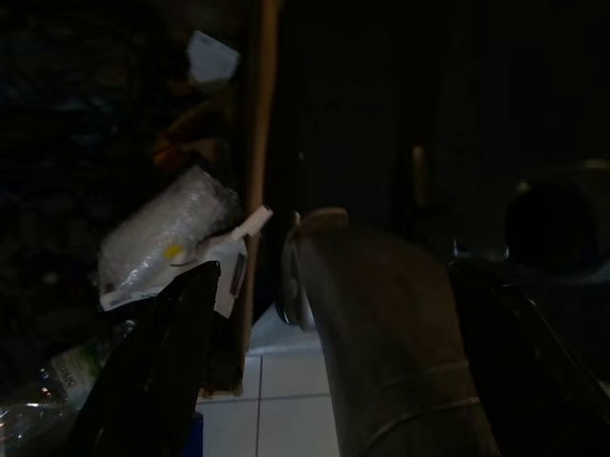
[INFO] straight-line distance point (422,168) to point (542,355) (cm): 60.9
[INFO] nearer item, point (226,44) vs point (427,168): point (226,44)
[INFO] point (422,168) distance to camera (cm): 64.6
[INFO] point (277,338) distance from viewpoint (cm): 65.3
[INFO] point (542,355) depth (from camera) (cm): 7.1
[INFO] farther of point (341,124) and point (173,331): point (341,124)
